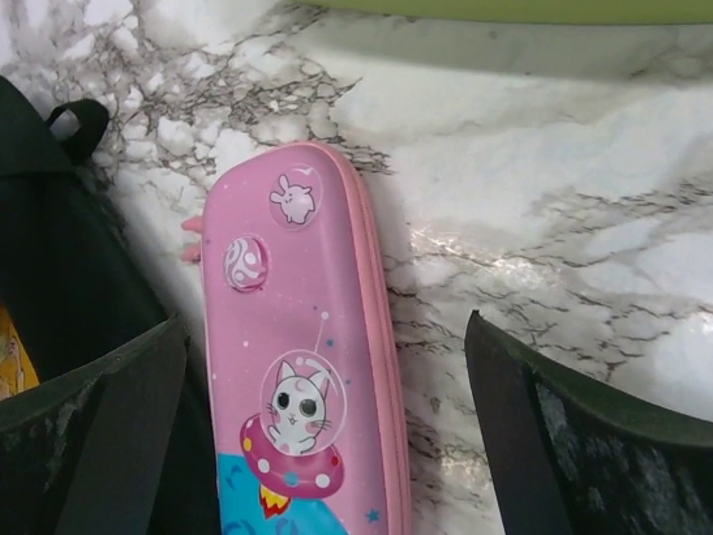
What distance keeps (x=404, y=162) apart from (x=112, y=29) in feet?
0.915

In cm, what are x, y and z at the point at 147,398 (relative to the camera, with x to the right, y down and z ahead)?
(-4.8, 3.0, 11.7)

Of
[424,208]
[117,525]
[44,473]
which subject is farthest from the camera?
[424,208]

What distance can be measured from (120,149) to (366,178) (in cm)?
20.6

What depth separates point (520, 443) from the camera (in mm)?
107

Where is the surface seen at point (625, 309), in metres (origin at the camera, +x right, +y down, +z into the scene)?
(0.110, 0.017, 0.211)

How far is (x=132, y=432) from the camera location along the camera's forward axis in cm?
10.8

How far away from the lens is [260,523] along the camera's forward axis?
0.230m

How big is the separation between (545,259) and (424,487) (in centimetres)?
12.0

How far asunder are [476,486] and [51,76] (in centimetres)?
44.6

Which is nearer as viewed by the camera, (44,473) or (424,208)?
(44,473)

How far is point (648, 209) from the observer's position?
0.210 m

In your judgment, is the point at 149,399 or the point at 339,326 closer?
the point at 149,399

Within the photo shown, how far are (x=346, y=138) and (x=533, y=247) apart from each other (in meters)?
0.116

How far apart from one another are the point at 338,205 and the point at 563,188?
0.100 meters

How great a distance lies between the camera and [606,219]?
217mm

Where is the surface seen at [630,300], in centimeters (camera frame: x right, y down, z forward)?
(11.2, 1.4, 21.0)

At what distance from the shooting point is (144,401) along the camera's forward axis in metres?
0.115

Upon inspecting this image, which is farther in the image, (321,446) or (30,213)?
(30,213)

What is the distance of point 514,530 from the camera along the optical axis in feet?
0.366

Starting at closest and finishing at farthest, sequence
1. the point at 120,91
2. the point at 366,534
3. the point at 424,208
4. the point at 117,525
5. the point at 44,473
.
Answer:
1. the point at 44,473
2. the point at 117,525
3. the point at 366,534
4. the point at 424,208
5. the point at 120,91

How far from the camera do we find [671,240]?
20.5cm

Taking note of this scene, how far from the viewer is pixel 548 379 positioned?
97 millimetres
